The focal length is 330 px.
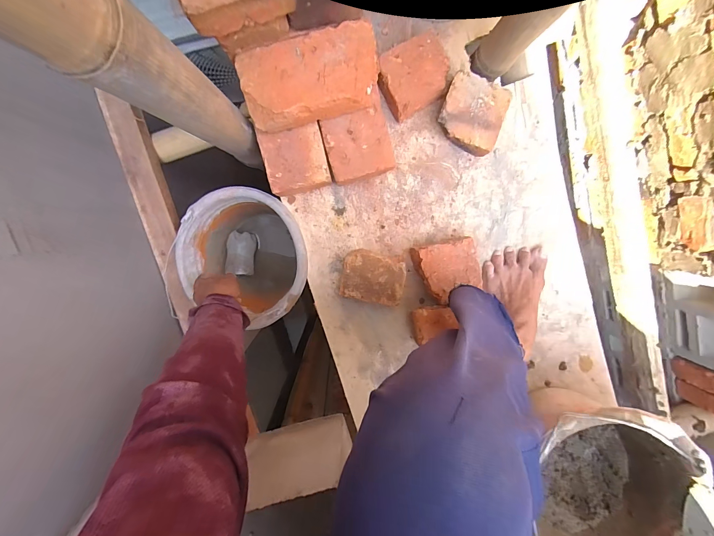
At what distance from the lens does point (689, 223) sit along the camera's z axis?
0.60 meters

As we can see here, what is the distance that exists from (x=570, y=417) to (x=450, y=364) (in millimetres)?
357

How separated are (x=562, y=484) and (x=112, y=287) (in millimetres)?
785

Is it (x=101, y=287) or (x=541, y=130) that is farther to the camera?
(x=541, y=130)

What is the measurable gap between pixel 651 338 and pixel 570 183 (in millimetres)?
445

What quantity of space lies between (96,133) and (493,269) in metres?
0.71

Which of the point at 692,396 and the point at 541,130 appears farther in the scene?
the point at 692,396

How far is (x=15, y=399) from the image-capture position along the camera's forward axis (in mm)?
333

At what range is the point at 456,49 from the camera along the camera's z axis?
20.78 inches

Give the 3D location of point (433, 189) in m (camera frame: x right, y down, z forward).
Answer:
(0.131, -0.134, 0.555)

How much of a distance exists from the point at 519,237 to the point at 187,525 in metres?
0.57

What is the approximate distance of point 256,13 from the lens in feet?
1.22

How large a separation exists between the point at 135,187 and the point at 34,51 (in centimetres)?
48.0

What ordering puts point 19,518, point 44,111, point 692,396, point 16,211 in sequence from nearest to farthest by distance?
point 19,518
point 16,211
point 44,111
point 692,396

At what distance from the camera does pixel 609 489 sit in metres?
0.53

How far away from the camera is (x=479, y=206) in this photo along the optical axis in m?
0.56

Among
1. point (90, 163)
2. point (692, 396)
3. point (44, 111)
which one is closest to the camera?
point (44, 111)

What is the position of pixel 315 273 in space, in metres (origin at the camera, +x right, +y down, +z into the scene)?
(-0.074, 0.009, 0.573)

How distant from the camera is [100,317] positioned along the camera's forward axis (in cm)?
44.8

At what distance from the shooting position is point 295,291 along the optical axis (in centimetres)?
57.8

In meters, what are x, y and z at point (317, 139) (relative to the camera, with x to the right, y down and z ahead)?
(-0.060, -0.198, 0.501)

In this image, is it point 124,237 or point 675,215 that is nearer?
point 124,237

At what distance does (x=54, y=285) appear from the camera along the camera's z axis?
0.40m
